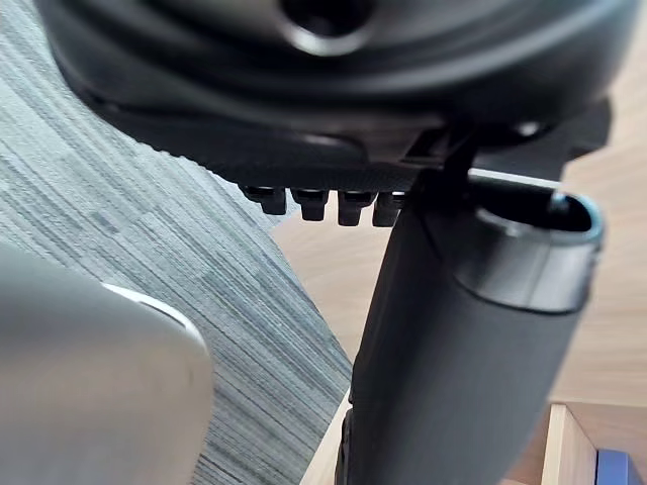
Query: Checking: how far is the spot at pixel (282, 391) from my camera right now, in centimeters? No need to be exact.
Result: I'd say 66 centimeters.
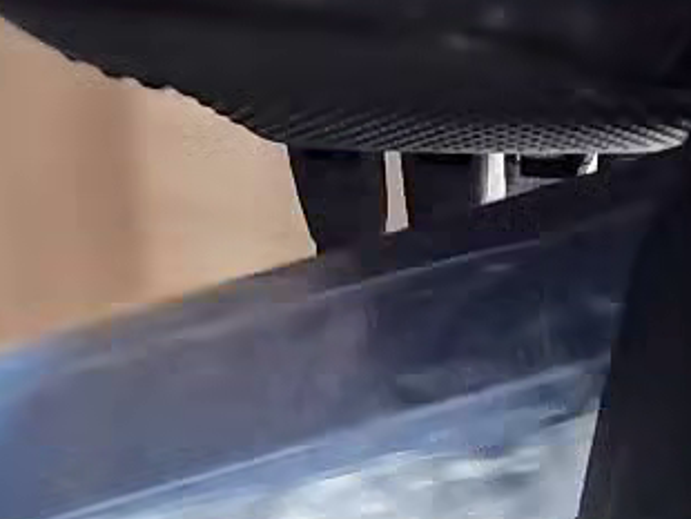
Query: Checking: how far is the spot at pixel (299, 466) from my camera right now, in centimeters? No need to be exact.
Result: I'd say 9 centimeters.
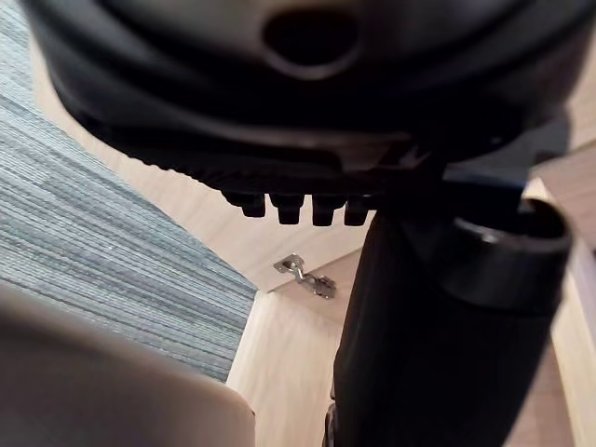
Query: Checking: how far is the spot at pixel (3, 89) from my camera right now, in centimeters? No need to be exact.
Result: I'd say 40 centimeters.
